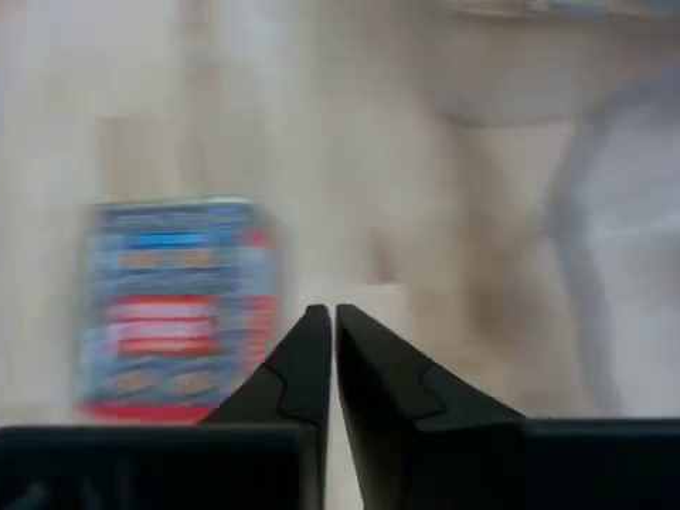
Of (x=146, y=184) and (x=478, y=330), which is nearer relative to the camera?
(x=478, y=330)

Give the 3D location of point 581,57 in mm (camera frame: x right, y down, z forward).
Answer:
(102, -84, 205)

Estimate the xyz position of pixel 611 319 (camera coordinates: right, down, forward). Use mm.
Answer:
(104, 25, 188)

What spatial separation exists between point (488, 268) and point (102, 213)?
0.500 feet

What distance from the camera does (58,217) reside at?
214 mm

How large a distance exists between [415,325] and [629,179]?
10.4 cm

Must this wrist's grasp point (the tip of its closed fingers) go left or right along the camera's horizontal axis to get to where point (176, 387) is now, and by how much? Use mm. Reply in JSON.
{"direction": "left", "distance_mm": 56}

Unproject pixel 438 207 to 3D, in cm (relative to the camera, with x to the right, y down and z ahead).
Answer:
(4.1, -2.0, 20.0)

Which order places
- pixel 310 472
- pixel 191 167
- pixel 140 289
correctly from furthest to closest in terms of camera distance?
pixel 191 167, pixel 140 289, pixel 310 472

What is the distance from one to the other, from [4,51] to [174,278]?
0.607 ft

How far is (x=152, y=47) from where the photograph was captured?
0.22 metres

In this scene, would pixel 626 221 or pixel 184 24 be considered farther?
pixel 184 24

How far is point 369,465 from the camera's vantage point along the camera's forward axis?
84 mm

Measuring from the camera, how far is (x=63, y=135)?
220mm

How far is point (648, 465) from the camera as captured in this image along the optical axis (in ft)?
0.12

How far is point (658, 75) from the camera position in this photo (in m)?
0.20

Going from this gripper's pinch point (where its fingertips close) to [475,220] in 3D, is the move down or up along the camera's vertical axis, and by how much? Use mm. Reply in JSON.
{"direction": "up", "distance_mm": 32}

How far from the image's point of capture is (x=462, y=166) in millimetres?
202

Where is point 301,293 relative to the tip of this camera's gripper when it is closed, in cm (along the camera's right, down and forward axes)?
(-1.7, -0.1, 8.9)

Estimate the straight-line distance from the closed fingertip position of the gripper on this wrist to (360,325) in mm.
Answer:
16

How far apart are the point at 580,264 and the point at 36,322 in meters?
0.24

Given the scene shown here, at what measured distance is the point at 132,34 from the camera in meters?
0.23

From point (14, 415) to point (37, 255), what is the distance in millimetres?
76

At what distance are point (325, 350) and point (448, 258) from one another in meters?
0.12

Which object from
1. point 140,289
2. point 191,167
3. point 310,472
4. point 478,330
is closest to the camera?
point 310,472

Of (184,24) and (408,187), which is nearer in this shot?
(408,187)

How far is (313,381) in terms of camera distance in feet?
0.23
